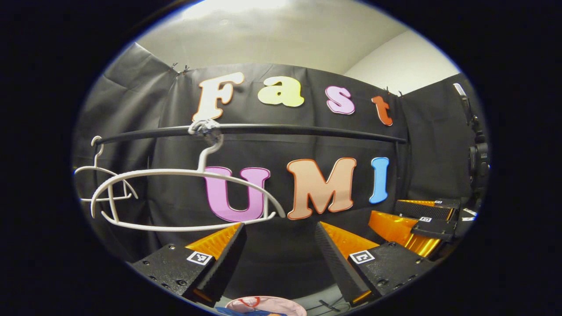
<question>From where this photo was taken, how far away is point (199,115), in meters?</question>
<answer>0.579m</answer>
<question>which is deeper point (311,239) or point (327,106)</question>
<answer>point (327,106)</answer>
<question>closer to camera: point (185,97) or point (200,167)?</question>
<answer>point (200,167)</answer>
